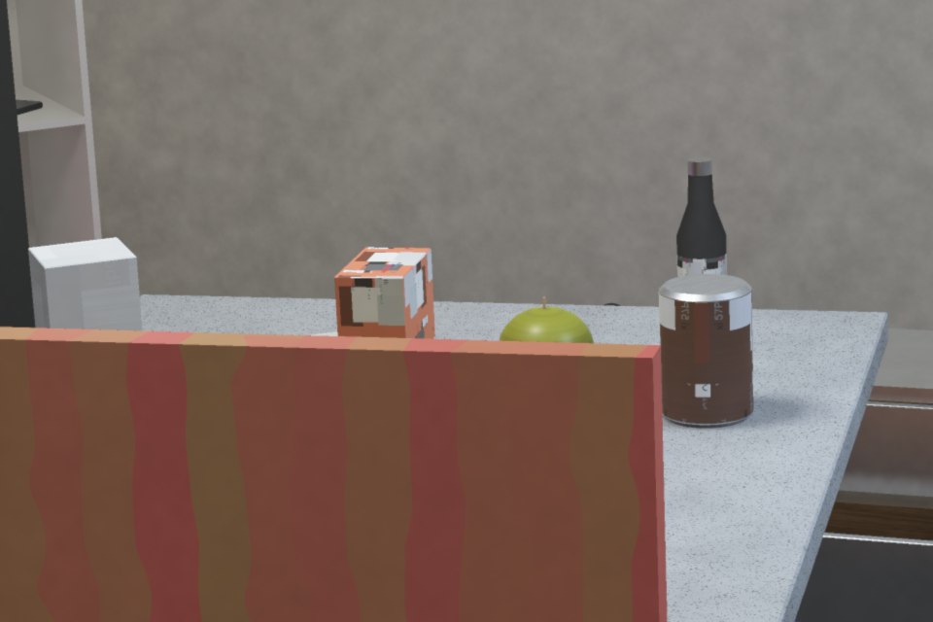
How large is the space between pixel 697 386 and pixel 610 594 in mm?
887

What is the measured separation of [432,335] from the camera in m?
2.028

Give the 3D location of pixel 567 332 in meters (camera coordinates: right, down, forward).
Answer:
(0.083, 0.018, 2.105)

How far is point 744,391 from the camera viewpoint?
2.047 metres

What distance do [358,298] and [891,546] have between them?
1.122 m

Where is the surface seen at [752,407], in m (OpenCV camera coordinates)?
(0.230, 0.078, 2.065)

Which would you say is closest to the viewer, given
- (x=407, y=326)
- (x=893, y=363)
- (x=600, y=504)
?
(x=600, y=504)

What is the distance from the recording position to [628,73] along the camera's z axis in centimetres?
424.9

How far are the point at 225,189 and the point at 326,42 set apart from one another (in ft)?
1.109

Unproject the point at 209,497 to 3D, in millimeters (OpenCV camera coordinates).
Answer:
(-120, 87, 1194)

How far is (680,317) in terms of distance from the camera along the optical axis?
79.72 inches

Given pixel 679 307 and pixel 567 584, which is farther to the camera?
pixel 679 307

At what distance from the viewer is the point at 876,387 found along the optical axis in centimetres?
294.8

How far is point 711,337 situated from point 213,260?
2664 mm

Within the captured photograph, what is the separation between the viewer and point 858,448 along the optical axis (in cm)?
296.2

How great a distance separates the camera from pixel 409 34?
4362 millimetres

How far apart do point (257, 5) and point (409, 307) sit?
256.5cm

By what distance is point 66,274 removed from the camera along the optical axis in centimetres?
186.3

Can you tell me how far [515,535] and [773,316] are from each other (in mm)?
1227

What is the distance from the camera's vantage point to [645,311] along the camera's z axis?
2392mm

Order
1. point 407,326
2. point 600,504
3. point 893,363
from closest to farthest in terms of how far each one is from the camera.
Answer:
point 600,504 < point 407,326 < point 893,363
